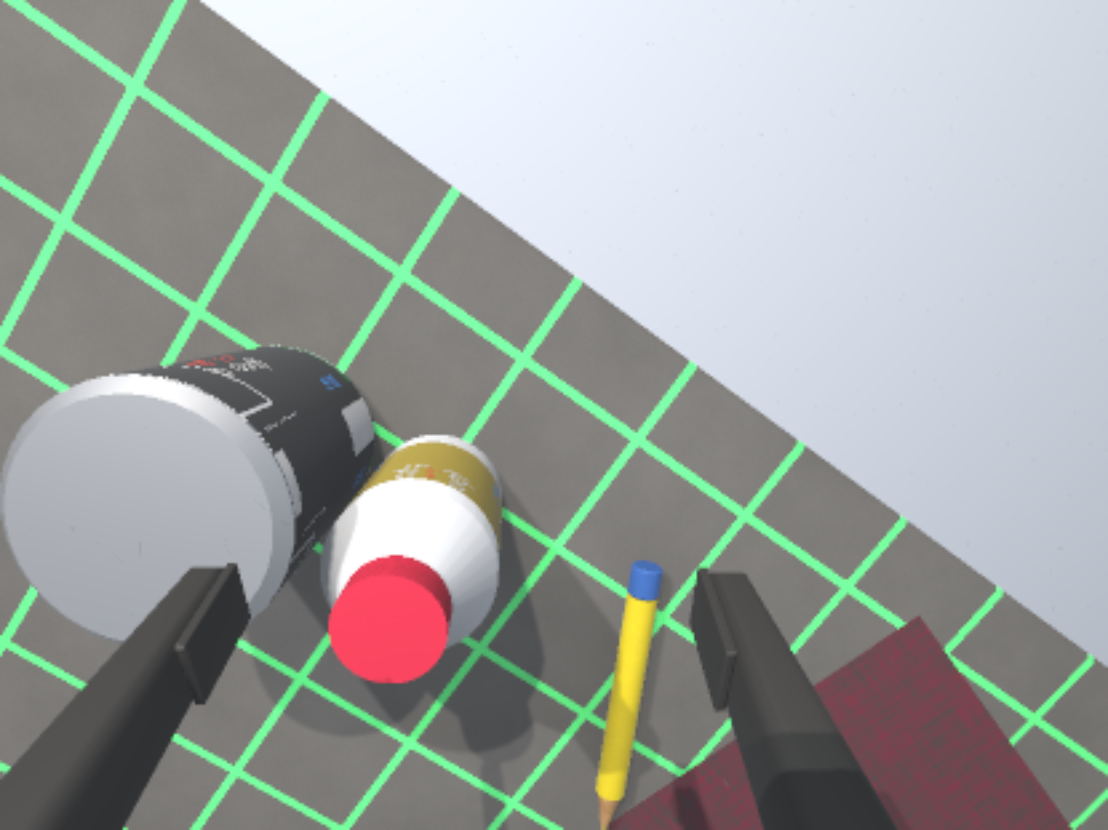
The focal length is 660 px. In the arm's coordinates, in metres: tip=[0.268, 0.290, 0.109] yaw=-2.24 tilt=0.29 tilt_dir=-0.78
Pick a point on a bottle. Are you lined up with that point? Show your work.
Bottle: pixel (412, 559)
Spot straight below the gripper: (495, 413)
Offset right in the picture ≈ -0.020 m
Offset up in the picture ≈ -0.022 m
Picture right, in the arm's axes = (cos(yaw), sin(yaw)) = (cos(-2.24), sin(-2.24)) = (-0.620, -0.784)
Picture up, in the arm's axes = (-sin(yaw), cos(yaw)) = (0.784, -0.620)
Move = offset right × picture right + offset up × picture up = -0.020 × (-0.620, -0.784) + (-0.022) × (0.784, -0.620) = (-0.005, 0.029) m
Target = tip + move = (0.268, 0.290) + (-0.005, 0.029) = (0.263, 0.319) m
Length of the move = √((-0.005)² + 0.029²) = 0.029 m
Lined up (within 0.02 m)? 0.029 ≥ 0.02, so no
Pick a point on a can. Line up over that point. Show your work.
Can: pixel (182, 481)
Spot straight below the gripper: (495, 413)
Offset right in the picture ≈ -0.074 m
Offset up in the picture ≈ 0.002 m
Picture right, in the arm's axes = (cos(yaw), sin(yaw)) = (cos(-2.24), sin(-2.24)) = (-0.620, -0.784)
Picture up, in the arm's axes = (-sin(yaw), cos(yaw)) = (0.784, -0.620)
Move = offset right × picture right + offset up × picture up = -0.074 × (-0.620, -0.784) + 0.002 × (0.784, -0.620) = (0.047, 0.057) m
Target = tip + move = (0.268, 0.290) + (0.047, 0.057) = (0.315, 0.347) m
Length of the move = √(0.047² + 0.057²) = 0.074 m
Lined up before the move (within 0.02 m)? 0.074 ≥ 0.02, so no
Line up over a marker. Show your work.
Marker: pixel (628, 687)
Spot straight below the gripper: (495, 413)
Offset right in the picture ≈ 0.057 m
Offset up in the picture ≈ -0.117 m
Picture right, in the arm's axes = (cos(yaw), sin(yaw)) = (cos(-2.24), sin(-2.24)) = (-0.620, -0.784)
Picture up, in the arm's axes = (-sin(yaw), cos(yaw)) = (0.784, -0.620)
Move = offset right × picture right + offset up × picture up = 0.057 × (-0.620, -0.784) + (-0.117) × (0.784, -0.620) = (-0.127, 0.028) m
Target = tip + move = (0.268, 0.290) + (-0.127, 0.028) = (0.141, 0.318) m
Length of the move = √((-0.127)² + 0.028²) = 0.130 m
Lined up before the move (within 0.02 m)? 0.130 ≥ 0.02, so no
